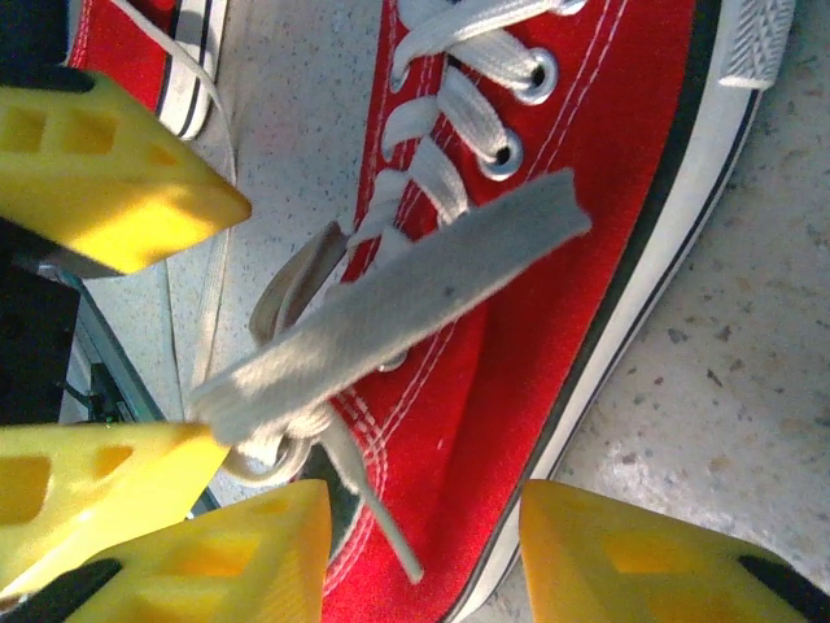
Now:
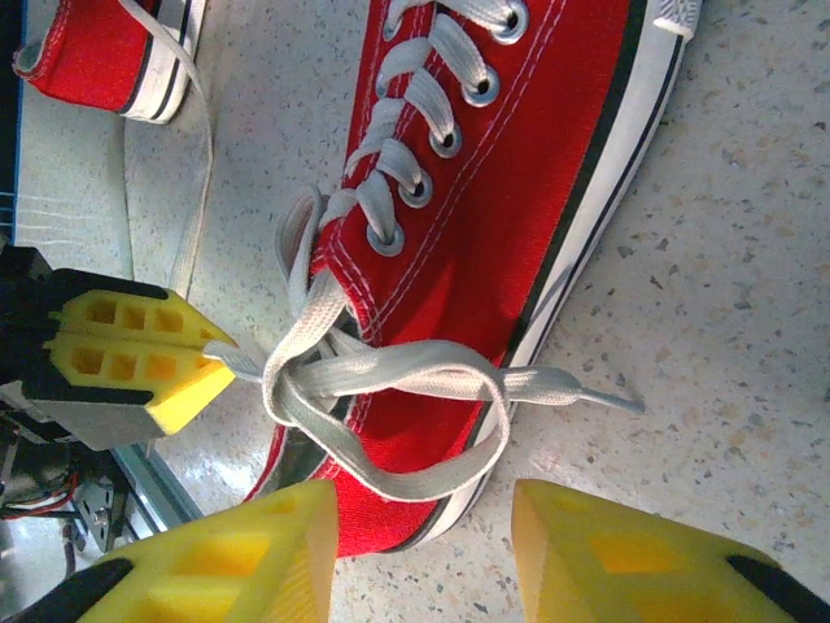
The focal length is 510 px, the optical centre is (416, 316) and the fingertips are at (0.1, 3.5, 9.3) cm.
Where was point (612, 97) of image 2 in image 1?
[667, 165]
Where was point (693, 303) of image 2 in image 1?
[760, 408]
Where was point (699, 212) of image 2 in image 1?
[773, 300]
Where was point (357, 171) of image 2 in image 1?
[356, 258]
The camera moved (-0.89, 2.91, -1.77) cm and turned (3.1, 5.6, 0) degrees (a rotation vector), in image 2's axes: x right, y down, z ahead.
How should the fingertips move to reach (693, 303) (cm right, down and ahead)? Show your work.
In image 1: (760, 408)
Lens distortion: small
With the camera's turn undone = (760, 408) rotated by (-3.1, -5.6, 0) degrees = (695, 431)
Shift in y = 431 - 303 = 128 px
Pixels from centre = 431 - 316 = 115 px
Depth = (focal length · move down - pixels from centre · move ahead) / shift = (510 · 2.91 - 115 · (-1.77)) / 128 = (1484.1 - (-203.55)) / 128 = 1687.65 / 128 = 13.2 cm
Right of the camera = (x - centre x) · depth / focal length = (693 - 416) · 13.2 / 510 = 7.2 cm
Down from the camera = (y - centre y) · depth / focal length = (303 - 316) · 13.2 / 510 = -0.3 cm
Offset = (right, down, depth) - fingertips = (7.2, -0.3, 13.2) - (0.1, 3.5, 9.3) = (7.1, -3.8, 3.9) cm
Between the fingers? no
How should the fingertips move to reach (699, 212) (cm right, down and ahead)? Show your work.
In image 1: (773, 300)
Lens distortion: small
With the camera's turn undone = (773, 300) rotated by (-3.1, -5.6, 0) degrees = (703, 328)
Shift in y = 328 - 212 = 116 px
Pixels from centre = 328 - 316 = 12 px
Depth = (focal length · move down - pixels from centre · move ahead) / shift = (510 · 2.91 - 12 · (-1.77)) / 116 = (1484.1 - (-21.24)) / 116 = 1505.34 / 116 = 13.0 cm
Right of the camera = (x - centre x) · depth / focal length = (699 - 416) · 13.0 / 510 = 7.2 cm
Down from the camera = (y - centre y) · depth / focal length = (212 - 316) · 13.0 / 510 = -2.7 cm
Offset = (right, down, depth) - fingertips = (7.2, -2.7, 13.0) - (0.1, 3.5, 9.3) = (7.1, -6.2, 3.7) cm
Between the fingers? no
